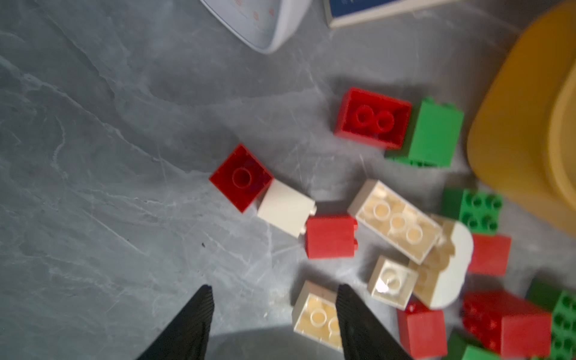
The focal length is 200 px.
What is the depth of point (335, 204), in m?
0.178
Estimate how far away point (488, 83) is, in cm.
16.9
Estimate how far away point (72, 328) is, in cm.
18.2
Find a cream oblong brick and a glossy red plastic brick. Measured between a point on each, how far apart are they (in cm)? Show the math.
Cream oblong brick: pixel (381, 209), depth ≈ 15.9 cm
Glossy red plastic brick: pixel (241, 178), depth ≈ 13.9 cm
Offset across the image ≈ 11.0 cm
Depth offset = 15.9 − 13.9 = 2.0 cm
Distance = √(offset across the image² + depth offset²) = √(11.0² + 2.0²) = 11.2 cm
